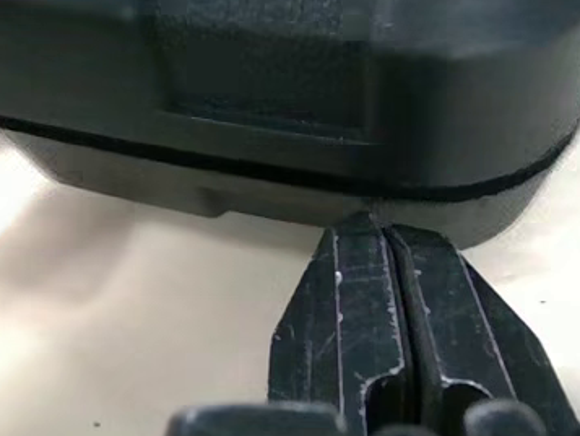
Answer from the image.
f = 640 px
The real-world distance between the spot at <324, 344> and the spot at <140, 158> is approximately 5.0 cm.
Of the pair the spot at <486, 303> and the spot at <140, 158>, the one farther out is the spot at <140, 158>.
distance from the spot at <486, 303> to the spot at <140, 10> is roughly 5.5 cm
The camera sees the spot at <140, 10> at a depth of 8.0 cm.
The spot at <294, 334> and the spot at <135, 191> sit about 6.7 cm from each other.
